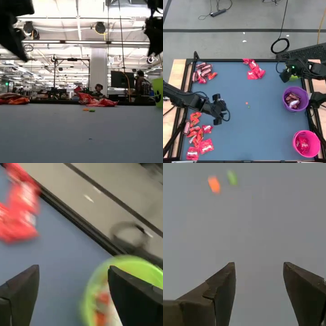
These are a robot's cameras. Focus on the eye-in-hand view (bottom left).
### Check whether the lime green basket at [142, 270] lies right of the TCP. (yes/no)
Yes

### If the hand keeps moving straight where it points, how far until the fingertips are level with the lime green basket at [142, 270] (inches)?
4.3

